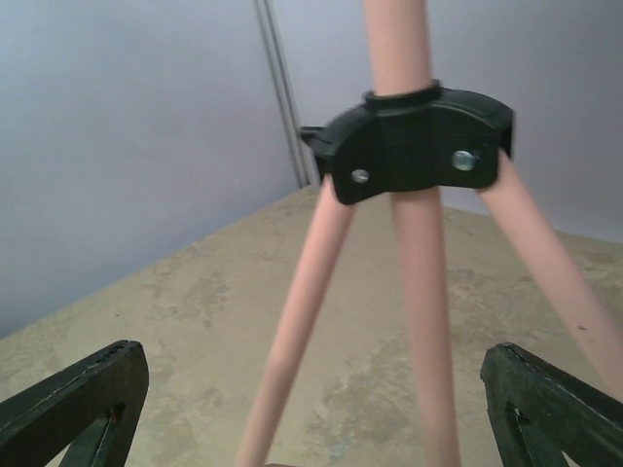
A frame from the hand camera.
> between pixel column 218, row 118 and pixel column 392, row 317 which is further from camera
pixel column 218, row 118
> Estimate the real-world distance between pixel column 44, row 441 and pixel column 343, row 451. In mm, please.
307
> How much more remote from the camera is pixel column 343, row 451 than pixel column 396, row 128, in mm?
202
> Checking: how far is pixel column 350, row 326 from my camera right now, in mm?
452
